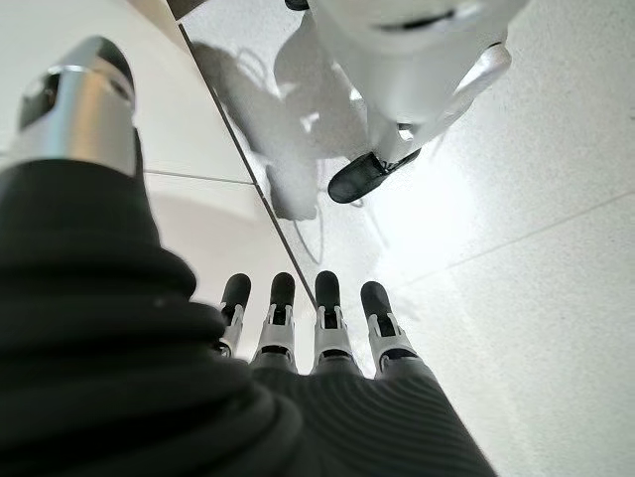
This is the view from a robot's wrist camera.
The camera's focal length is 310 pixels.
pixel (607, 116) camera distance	20.6 inches.
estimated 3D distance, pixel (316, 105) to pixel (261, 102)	4.3 inches.
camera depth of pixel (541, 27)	21.0 inches.
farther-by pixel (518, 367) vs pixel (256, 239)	4.6 inches.
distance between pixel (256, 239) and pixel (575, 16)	25.0 inches.
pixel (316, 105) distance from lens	24.0 inches.
